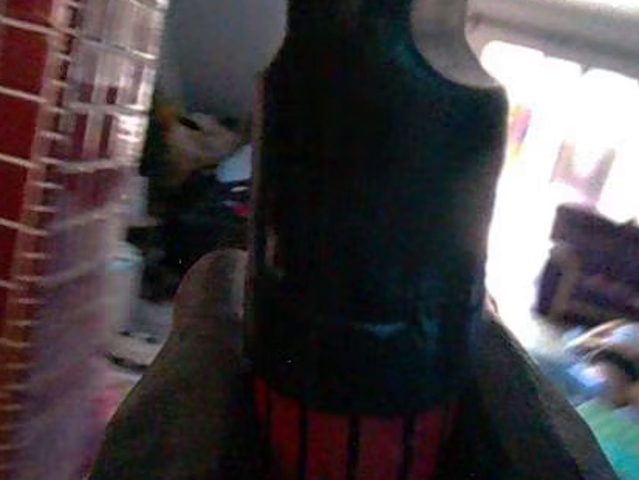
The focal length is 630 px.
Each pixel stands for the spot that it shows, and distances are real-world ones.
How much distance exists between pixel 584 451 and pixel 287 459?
0.027 meters

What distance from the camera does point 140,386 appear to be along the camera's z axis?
6.5 cm

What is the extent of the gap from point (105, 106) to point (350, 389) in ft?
1.645

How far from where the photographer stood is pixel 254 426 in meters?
0.061

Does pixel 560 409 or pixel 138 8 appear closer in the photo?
pixel 560 409

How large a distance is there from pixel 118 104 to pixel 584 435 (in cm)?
53.0

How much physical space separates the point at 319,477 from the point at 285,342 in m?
0.014

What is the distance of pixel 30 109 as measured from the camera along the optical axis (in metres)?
0.441

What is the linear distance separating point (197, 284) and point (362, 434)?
0.032 meters

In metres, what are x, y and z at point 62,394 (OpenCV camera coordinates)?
(-0.246, 0.147, 0.590)

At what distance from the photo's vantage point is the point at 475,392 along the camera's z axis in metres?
0.062

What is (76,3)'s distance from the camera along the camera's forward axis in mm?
425

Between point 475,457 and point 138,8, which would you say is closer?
point 475,457

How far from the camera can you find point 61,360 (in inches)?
22.29

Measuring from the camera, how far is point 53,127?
44.2cm

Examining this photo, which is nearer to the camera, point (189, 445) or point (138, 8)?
point (189, 445)

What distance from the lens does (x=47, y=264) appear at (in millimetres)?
484

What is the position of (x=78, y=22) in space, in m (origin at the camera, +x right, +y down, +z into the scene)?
(-0.167, -0.150, 0.430)

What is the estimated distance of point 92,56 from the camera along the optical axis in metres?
0.463

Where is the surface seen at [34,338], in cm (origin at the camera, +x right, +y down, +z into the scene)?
(-22.8, 7.9, 49.4)

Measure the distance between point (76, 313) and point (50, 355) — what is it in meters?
0.048
